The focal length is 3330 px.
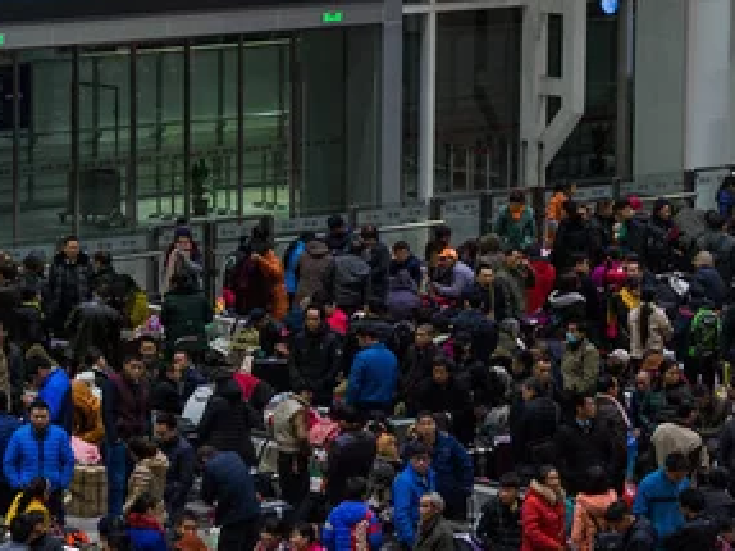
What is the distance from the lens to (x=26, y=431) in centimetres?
2364

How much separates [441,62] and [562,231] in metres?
10.1

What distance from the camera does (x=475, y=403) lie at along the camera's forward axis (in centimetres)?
2708

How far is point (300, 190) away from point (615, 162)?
558cm

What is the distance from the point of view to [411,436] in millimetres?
24987

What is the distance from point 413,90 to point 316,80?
246cm

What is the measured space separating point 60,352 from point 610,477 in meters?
6.53

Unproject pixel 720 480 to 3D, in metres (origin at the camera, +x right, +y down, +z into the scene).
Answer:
(2.49, 1.45, 23.53)

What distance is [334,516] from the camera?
22881 mm

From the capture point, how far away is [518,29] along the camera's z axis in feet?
141

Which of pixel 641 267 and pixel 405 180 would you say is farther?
pixel 405 180

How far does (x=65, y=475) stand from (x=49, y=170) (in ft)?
47.5

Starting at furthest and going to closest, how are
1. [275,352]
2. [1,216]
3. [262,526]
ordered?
[1,216] > [275,352] > [262,526]

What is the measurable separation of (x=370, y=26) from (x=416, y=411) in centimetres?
1347

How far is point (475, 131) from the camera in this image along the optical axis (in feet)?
141

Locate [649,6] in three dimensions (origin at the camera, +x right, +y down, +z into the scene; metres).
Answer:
(3.55, -3.39, 41.98)

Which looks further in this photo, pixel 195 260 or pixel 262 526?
pixel 195 260

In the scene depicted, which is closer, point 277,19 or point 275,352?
point 275,352

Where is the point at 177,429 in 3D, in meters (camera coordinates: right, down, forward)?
(-1.40, 1.14, 24.65)

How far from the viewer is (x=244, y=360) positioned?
30.1m

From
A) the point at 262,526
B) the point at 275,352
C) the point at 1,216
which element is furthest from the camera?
the point at 1,216

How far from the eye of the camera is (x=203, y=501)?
24636 mm

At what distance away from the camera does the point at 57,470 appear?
78.1 feet
